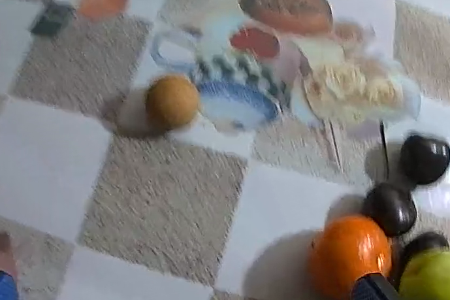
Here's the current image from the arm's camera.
To pick up the small brown round fruit near (172, 100), how wide is it across? Reply in plain English.
Answer: It measures about 24 mm.
